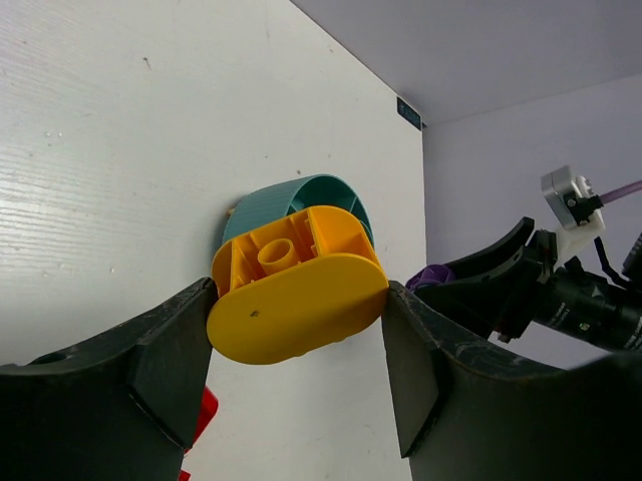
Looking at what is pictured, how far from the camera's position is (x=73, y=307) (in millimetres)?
275

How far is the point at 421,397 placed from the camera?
0.093 metres

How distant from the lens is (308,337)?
0.450ft

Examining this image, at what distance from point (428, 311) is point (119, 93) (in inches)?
12.11

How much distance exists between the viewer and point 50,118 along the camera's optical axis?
10.69 inches

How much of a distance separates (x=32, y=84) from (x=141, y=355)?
0.894ft

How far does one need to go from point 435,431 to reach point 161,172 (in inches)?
12.37

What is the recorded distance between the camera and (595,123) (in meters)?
0.679

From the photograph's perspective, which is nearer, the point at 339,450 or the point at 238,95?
the point at 238,95

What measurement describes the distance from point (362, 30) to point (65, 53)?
0.406 meters

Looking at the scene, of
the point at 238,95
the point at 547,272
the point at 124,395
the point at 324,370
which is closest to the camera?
the point at 124,395

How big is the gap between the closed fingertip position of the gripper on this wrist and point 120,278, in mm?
211

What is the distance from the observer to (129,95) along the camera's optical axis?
0.318 meters

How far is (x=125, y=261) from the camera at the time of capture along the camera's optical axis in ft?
1.007

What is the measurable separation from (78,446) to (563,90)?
2.837 feet

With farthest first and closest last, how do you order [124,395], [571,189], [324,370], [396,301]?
1. [324,370]
2. [571,189]
3. [396,301]
4. [124,395]

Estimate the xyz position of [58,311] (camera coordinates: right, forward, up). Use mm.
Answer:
(-175, 268, -46)

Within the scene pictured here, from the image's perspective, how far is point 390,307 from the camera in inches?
5.03

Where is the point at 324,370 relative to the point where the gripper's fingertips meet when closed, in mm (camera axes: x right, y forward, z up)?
(19, 348, -143)

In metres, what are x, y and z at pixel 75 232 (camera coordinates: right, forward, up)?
(-0.171, 0.280, 0.008)

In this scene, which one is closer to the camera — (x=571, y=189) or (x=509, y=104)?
(x=571, y=189)

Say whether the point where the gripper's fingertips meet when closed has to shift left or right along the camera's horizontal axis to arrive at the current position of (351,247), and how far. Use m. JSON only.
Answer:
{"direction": "right", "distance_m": 0.019}

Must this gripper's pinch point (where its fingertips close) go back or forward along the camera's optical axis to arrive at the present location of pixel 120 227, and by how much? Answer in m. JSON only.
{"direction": "forward", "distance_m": 0.156}

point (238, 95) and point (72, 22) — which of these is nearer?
point (72, 22)

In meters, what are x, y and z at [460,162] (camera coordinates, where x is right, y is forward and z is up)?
(0.307, 0.816, 0.170)

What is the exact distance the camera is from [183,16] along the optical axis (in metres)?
0.363

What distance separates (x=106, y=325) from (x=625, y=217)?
0.760 m
